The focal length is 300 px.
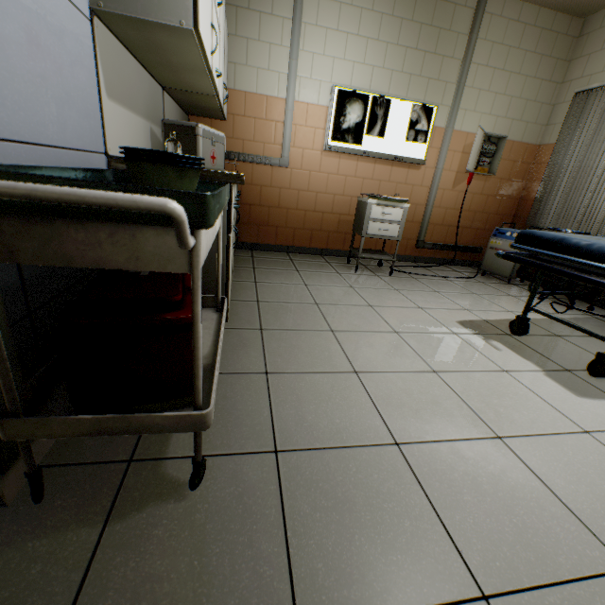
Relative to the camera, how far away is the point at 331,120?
3.70 meters

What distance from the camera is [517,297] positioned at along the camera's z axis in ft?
11.7

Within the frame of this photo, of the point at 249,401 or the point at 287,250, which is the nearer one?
the point at 249,401

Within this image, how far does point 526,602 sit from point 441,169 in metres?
4.54

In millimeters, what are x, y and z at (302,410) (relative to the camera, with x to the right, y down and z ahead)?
(2, 488, 1363)

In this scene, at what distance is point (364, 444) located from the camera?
1.22 m

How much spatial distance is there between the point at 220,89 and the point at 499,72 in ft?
12.2

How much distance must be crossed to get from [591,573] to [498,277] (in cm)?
428

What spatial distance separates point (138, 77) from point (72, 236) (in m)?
1.71

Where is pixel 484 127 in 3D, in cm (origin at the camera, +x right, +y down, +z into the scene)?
(250, -241, 416)

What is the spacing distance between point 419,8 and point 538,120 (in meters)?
2.27

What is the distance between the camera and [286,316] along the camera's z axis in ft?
7.53

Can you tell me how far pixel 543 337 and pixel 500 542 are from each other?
83.7 inches

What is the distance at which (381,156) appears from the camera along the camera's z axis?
3953 mm

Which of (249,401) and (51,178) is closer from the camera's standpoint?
(51,178)

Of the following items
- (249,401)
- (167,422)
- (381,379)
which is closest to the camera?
(167,422)

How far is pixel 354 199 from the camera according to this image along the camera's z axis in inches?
166

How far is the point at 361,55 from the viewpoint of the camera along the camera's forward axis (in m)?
3.58

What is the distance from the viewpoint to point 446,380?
1.73 meters

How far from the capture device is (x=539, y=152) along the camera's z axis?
4371 millimetres

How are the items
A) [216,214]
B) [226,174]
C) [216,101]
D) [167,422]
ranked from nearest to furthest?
1. [216,214]
2. [167,422]
3. [226,174]
4. [216,101]

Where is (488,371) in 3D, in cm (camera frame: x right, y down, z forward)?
(116, 43, 189)

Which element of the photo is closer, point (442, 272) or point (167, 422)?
point (167, 422)
